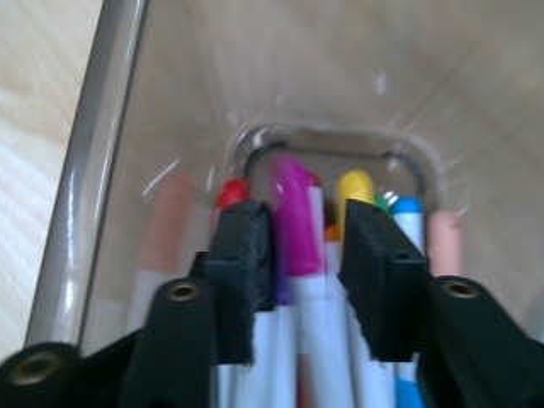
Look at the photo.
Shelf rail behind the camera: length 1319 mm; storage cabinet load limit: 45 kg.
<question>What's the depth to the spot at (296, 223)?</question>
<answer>6.9 inches.</answer>
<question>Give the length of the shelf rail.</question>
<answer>1319 mm</answer>
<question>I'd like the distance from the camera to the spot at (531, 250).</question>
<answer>8.3 inches.</answer>
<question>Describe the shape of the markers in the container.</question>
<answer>They are long, thin cylinders.</answer>
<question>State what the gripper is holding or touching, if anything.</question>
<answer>The gripper's fingers are around a marker with a magenta-purple cap, though it's unclear whether they are touching it.</answer>
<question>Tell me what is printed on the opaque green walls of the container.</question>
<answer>The walls are clear, not opaque green.</answer>
